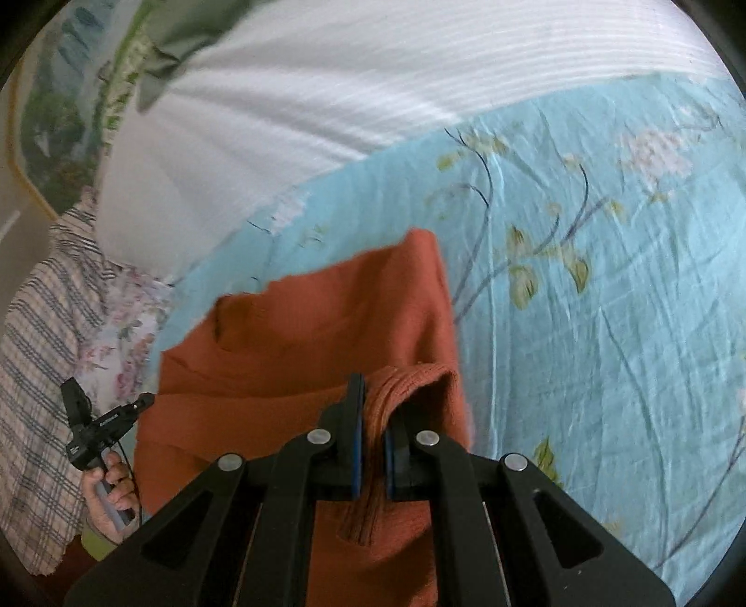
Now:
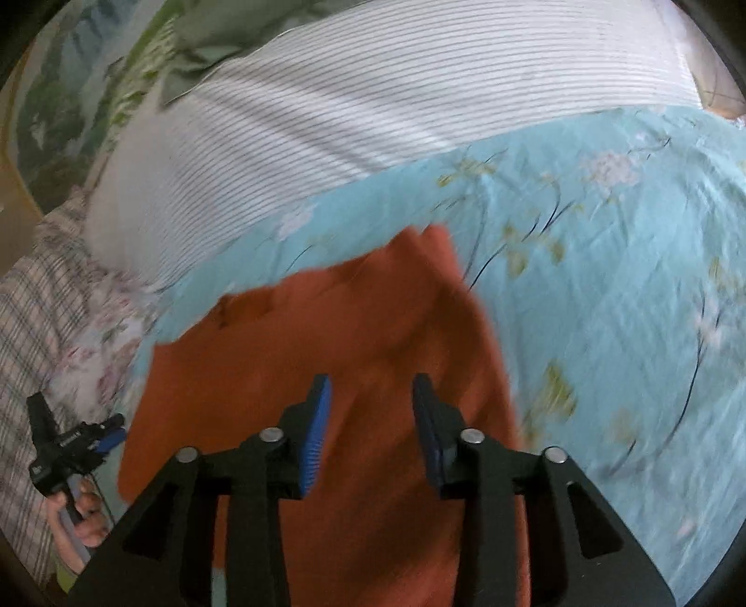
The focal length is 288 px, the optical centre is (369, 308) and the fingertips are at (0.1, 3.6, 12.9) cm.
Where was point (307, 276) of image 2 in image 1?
[290, 281]
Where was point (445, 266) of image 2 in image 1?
[430, 285]
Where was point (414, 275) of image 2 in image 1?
[396, 292]
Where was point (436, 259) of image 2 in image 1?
[419, 275]
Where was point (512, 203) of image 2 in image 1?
[526, 194]
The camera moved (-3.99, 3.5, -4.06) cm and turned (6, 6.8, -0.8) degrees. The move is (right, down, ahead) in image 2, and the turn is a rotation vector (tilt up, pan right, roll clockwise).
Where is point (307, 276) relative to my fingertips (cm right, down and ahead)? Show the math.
Match in image 1: (290, 281)
Lens distortion: small
With the camera's turn undone = (290, 281) rotated by (-6, -6.8, 0.8) degrees = (252, 309)
Shift in x = 252 - 307 = -55 px
Pixels from centre = 252 - 369 = -117 px
Depth = (focal length · move right - pixels from centre · move ahead) / shift = (288 · (-3.99) - (-117) · (-4.06)) / (-55) = (-1149.12 - 475.02) / (-55) = -1624.14 / (-55) = 29.5 cm
Right of the camera ≈ -6.5 cm
Down from the camera ≈ -3.3 cm
From the fingertips = (right, down, depth) - fingertips = (-6.5, -3.3, 29.5) - (0.1, 3.6, 12.9) = (-6.6, -6.9, 16.6) cm
Is that point where the fingertips would close? no
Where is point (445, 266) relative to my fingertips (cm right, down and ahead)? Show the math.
Match in image 1: (430, 285)
Lens distortion: small
With the camera's turn undone = (430, 285) rotated by (-6, -6.8, 0.8) degrees = (395, 316)
Shift in x = 395 - 445 = -50 px
Pixels from centre = 395 - 369 = 26 px
Depth = (focal length · move right - pixels from centre · move ahead) / shift = (288 · (-3.99) - 26 · (-4.06)) / (-50) = (-1149.12 - (-105.56)) / (-50) = -1043.56 / (-50) = 20.9 cm
Right of the camera = (x - centre x) · depth / focal length = (445 - 369) · 20.9 / 288 = 5.5 cm
Down from the camera = (y - centre y) · depth / focal length = (266 - 308) · 20.9 / 288 = -3.0 cm
From the fingertips = (right, down, depth) - fingertips = (5.5, -3.0, 20.9) - (0.1, 3.6, 12.9) = (5.4, -6.6, 8.0) cm
Is that point where the fingertips would close? no
